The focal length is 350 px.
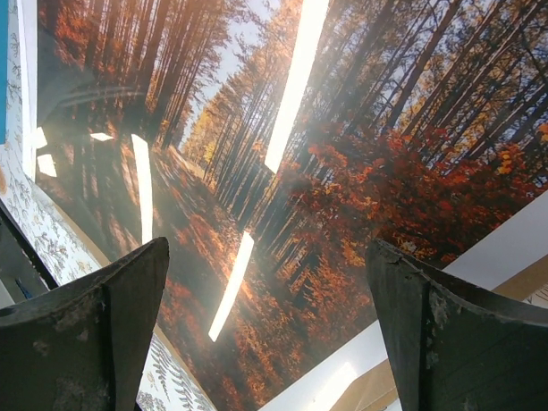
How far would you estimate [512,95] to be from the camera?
0.375 ft

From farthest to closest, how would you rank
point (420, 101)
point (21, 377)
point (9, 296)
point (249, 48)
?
point (9, 296), point (249, 48), point (420, 101), point (21, 377)

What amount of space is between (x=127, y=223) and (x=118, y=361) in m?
0.174

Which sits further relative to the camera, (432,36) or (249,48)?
(249,48)

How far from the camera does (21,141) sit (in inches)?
14.15

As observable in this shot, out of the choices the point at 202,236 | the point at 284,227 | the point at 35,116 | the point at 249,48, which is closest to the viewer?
the point at 249,48

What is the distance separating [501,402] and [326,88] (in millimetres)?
121

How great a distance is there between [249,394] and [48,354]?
19.0 centimetres

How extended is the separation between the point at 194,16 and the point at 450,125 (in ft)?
0.411

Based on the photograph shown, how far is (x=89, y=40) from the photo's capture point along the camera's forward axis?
8.95 inches

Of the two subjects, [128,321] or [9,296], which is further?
[9,296]

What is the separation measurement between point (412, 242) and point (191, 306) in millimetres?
160

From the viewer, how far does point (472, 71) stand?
0.389ft

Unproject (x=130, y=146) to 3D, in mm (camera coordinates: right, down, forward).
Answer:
(-93, -38, 225)

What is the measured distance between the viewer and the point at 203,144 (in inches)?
7.56

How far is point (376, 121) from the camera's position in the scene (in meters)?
0.140

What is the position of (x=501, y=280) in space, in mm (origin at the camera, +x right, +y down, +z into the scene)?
(86, 28, 131)

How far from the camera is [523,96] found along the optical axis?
0.371 ft

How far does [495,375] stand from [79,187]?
0.298 metres

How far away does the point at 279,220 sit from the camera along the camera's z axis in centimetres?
18.0

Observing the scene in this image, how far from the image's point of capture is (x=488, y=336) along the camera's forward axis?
67 mm

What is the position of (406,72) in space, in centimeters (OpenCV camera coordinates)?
(4.9, -4.9, 13.0)

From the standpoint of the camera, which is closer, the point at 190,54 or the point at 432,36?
the point at 432,36
